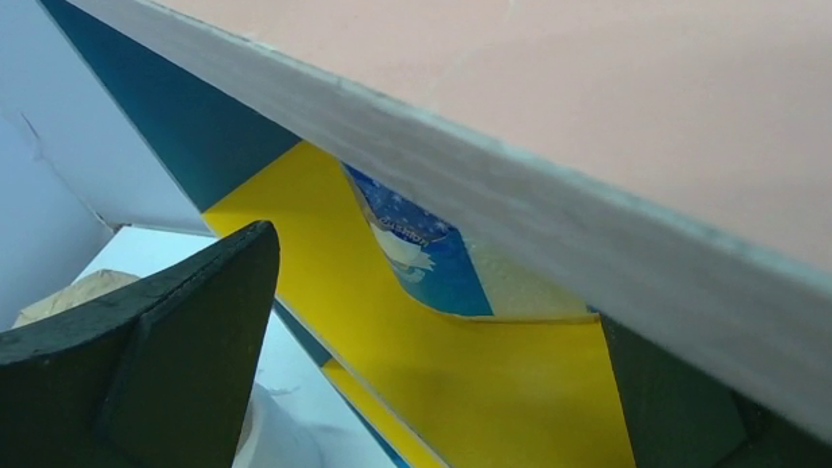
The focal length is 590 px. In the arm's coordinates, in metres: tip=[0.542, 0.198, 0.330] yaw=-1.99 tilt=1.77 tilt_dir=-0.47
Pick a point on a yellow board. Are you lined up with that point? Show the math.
Yellow board: pixel (499, 390)
Where the gripper would land if lowered straight down: (476, 339)
Offset right in the image ≈ 0.005 m
Offset up in the image ≈ -0.017 m
Image right, in the arm's axes = (cos(yaw), sin(yaw)) = (cos(-1.99), sin(-1.99)) = (-0.407, -0.913)
Image up, in the arm's axes = (-sin(yaw), cos(yaw)) = (0.913, -0.407)
Move = offset right × image right + offset up × image up = 0.005 × (-0.407, -0.913) + (-0.017) × (0.913, -0.407) = (-0.018, 0.002) m
Goal = tip + move = (0.542, 0.198) + (-0.018, 0.002) = (0.524, 0.200) m
Distance to move = √((-0.018)² + 0.002²) = 0.018 m
Lined up (within 0.02 m)? 0.018 < 0.02, so yes
